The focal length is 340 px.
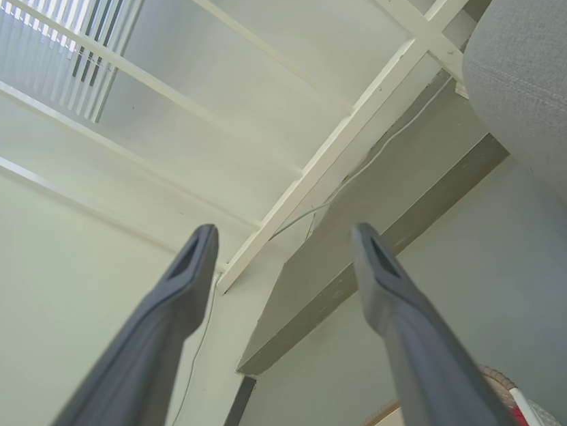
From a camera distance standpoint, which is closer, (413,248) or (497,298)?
(497,298)

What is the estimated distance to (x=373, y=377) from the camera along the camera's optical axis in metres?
0.685

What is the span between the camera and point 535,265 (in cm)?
51.7

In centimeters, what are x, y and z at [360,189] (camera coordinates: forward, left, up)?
(93.9, -21.6, 6.6)

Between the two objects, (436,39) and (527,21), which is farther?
(436,39)

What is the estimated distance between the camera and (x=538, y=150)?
0.994 feet

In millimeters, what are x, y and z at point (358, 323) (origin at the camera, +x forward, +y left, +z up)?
(794, -177, -259)

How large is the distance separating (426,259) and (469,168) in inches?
7.95

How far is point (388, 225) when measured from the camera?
0.750 meters

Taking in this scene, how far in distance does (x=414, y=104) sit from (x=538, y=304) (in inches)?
23.59

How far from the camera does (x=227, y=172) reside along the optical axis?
3.476ft

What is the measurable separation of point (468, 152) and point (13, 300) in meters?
1.104

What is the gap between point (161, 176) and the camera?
31.85 inches

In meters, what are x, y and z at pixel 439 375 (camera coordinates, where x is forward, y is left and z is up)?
(0.063, -0.029, -0.030)

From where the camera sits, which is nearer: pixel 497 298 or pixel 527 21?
pixel 527 21

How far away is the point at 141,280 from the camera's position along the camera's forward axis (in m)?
0.943

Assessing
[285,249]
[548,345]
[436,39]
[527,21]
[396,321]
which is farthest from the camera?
[285,249]

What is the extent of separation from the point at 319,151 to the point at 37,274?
2.585 feet

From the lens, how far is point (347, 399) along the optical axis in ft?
2.330

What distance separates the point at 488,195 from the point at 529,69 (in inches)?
16.79

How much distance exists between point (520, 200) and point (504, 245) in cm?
8.8

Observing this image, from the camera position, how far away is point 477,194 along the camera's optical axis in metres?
0.677

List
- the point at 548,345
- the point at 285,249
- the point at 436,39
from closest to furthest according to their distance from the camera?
1. the point at 548,345
2. the point at 436,39
3. the point at 285,249
